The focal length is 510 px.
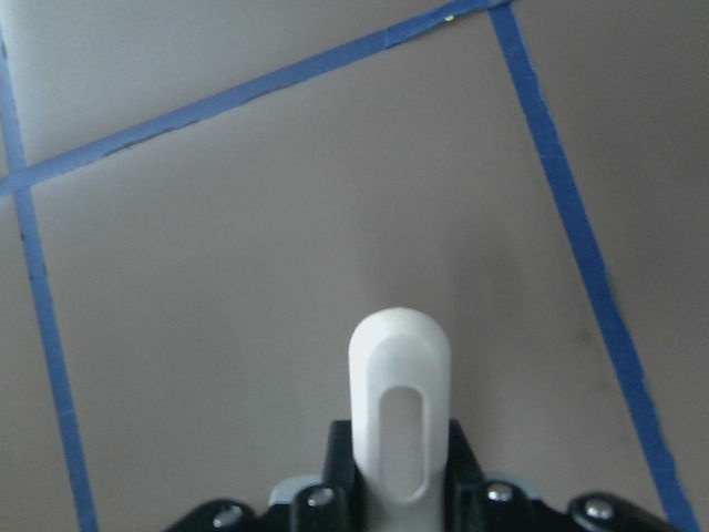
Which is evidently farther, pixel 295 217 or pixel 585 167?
pixel 295 217

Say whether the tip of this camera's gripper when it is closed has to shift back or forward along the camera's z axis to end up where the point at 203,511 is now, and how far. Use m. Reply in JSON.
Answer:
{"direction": "back", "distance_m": 0.055}

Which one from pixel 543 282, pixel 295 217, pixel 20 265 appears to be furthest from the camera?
pixel 20 265

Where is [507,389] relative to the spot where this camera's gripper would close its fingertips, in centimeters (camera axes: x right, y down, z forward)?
(4.8, -0.9, 4.5)

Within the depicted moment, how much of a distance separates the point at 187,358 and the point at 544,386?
0.504 feet

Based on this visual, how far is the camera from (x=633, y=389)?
7.71 inches

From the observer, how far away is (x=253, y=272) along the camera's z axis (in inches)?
9.11

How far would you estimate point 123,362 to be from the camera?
23.9cm

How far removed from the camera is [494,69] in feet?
0.72

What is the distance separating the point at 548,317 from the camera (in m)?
0.20

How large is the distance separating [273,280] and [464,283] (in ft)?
0.27

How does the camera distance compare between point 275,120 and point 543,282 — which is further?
point 275,120

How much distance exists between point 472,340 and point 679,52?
5.63 inches

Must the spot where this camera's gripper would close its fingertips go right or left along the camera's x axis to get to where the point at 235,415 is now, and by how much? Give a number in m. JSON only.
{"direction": "left", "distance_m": 0.065}

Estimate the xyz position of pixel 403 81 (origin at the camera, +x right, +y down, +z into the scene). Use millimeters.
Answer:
(21, -82, 227)

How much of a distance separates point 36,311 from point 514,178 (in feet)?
0.76

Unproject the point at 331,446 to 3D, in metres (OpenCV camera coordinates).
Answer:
(-0.007, 0.049, 0.141)

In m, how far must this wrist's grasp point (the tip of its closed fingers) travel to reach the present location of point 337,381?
0.06

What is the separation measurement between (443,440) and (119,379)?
16.8 cm

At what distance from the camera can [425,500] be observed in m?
0.14

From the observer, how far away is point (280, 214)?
23.2 cm

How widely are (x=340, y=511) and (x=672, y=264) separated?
164mm

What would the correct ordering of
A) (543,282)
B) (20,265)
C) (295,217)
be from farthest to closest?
1. (20,265)
2. (295,217)
3. (543,282)

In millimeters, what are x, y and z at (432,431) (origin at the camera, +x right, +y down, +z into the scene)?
(20, 43, 135)

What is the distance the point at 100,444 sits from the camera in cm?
23.7

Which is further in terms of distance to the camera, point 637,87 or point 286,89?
point 286,89

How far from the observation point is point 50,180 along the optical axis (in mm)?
257
